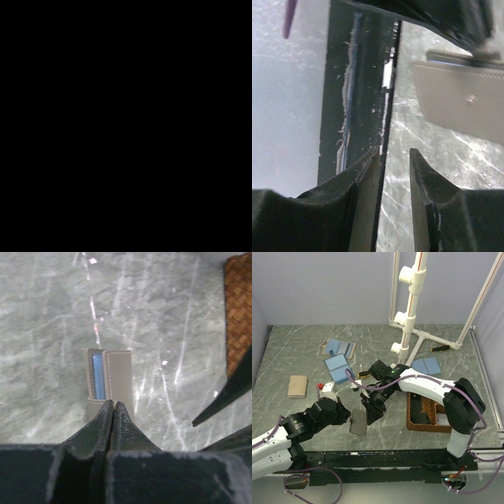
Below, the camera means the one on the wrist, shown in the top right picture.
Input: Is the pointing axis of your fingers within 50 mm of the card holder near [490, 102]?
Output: no
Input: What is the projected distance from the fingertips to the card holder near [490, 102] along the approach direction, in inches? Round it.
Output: 2 in
